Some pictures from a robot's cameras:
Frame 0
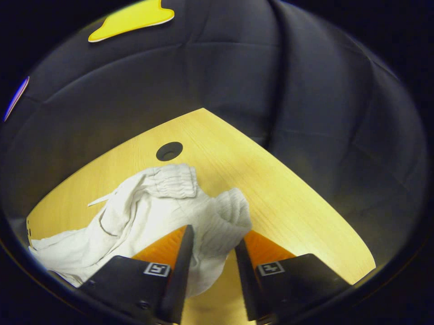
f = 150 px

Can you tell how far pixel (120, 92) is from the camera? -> 0.210 metres.
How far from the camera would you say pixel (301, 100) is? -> 0.313 metres.
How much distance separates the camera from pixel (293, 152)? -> 0.409 metres.
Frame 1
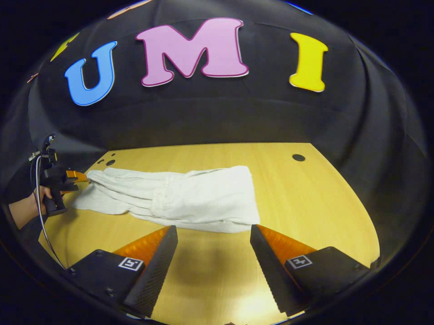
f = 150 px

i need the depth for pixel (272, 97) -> 0.458 metres.
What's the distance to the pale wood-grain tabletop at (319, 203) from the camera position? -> 0.311 metres.
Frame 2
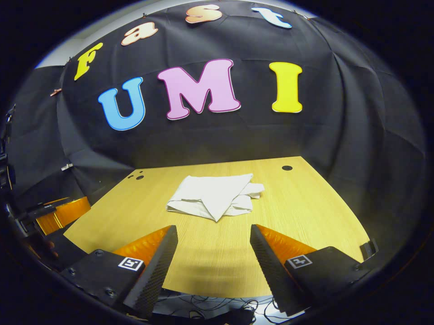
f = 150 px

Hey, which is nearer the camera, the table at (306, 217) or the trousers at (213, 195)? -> The table.
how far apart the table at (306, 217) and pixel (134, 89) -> 0.971 metres.
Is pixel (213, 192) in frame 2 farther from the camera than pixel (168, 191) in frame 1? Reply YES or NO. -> YES.
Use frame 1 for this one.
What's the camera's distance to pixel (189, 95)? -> 0.459 metres.
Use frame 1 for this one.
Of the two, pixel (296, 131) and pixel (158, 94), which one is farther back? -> Pixel (296, 131).
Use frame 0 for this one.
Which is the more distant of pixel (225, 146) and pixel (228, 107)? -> Pixel (228, 107).
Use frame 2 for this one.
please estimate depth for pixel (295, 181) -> 0.553 metres.
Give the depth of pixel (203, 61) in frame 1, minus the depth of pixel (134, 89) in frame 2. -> -0.216 metres.
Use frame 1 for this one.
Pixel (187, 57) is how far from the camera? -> 0.344 metres.
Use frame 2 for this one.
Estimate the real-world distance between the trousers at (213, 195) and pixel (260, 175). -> 0.267 metres.
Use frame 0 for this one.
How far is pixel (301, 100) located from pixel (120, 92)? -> 0.437 metres.
